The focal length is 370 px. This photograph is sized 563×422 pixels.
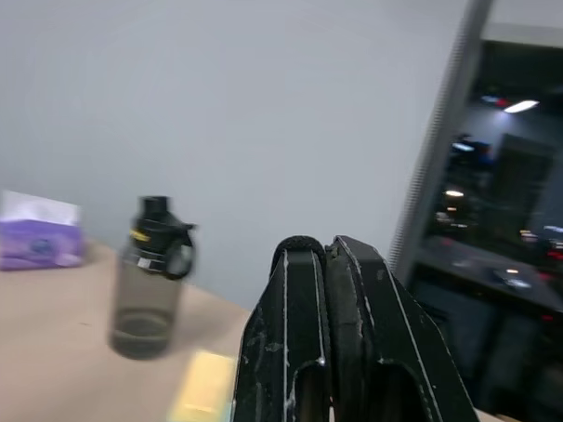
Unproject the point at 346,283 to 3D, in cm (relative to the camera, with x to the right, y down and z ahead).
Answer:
(1.3, 1.4, 7.2)

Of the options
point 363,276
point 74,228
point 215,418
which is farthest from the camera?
point 74,228

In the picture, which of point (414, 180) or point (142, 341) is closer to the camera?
point (142, 341)

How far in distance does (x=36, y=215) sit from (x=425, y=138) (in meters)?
0.766

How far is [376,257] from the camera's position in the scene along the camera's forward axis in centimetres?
7.8

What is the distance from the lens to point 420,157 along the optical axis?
78.2cm

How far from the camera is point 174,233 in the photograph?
0.439 m

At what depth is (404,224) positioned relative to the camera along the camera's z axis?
0.801m

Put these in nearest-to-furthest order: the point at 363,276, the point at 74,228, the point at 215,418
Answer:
the point at 363,276
the point at 215,418
the point at 74,228

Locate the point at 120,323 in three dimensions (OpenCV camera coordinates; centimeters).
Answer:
(-20.2, 14.1, 45.4)

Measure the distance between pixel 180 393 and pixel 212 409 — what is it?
45mm

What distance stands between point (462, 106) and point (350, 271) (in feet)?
2.596

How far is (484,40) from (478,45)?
1.4 centimetres

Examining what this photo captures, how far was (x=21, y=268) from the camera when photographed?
58.7cm

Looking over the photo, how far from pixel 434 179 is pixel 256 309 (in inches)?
31.86

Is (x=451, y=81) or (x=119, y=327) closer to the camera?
(x=119, y=327)

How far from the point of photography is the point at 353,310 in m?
0.065

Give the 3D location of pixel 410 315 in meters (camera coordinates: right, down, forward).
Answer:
(0.023, 0.018, 0.064)

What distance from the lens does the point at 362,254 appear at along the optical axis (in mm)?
79

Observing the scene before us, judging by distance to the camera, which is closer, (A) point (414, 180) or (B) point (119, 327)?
(B) point (119, 327)

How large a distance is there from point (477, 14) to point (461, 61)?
0.090 metres

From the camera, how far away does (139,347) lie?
1.477 ft

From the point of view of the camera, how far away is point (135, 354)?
453mm
